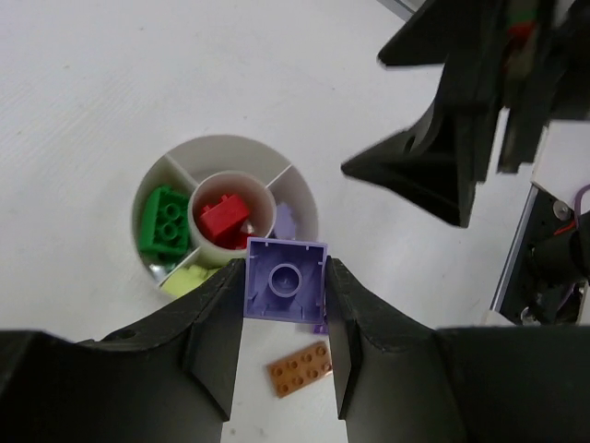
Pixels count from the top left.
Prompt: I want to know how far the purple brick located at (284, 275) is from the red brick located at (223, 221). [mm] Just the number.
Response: 132

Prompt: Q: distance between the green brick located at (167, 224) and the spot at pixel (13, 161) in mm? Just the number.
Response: 181

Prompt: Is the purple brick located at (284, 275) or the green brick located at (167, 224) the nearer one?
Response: purple brick

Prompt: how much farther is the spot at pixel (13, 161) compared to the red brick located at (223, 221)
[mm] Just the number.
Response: 68

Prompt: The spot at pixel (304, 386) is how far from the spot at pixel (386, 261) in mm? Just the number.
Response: 164

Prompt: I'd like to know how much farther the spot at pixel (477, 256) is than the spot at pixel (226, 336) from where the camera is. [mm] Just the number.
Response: 347

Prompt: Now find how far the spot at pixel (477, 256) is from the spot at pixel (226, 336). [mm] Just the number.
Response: 427

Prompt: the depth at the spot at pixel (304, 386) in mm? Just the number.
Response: 348

